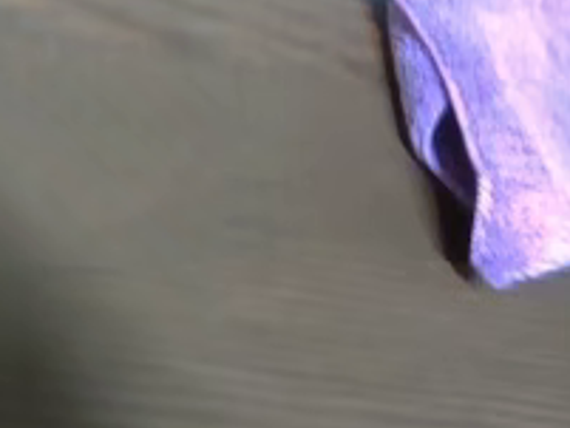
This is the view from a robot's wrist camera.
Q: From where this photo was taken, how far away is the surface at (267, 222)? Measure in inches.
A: The surface at (267, 222) sits about 12.5 in away.
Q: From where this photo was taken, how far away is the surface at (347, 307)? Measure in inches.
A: The surface at (347, 307) sits about 12.4 in away.
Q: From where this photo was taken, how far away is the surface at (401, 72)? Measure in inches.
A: The surface at (401, 72) sits about 14.6 in away.
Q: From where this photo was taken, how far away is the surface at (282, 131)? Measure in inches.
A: The surface at (282, 131) sits about 13.5 in away.
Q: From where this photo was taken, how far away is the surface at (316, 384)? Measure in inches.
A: The surface at (316, 384) sits about 11.6 in away.
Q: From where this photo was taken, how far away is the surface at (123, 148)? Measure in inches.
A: The surface at (123, 148) sits about 12.0 in away.
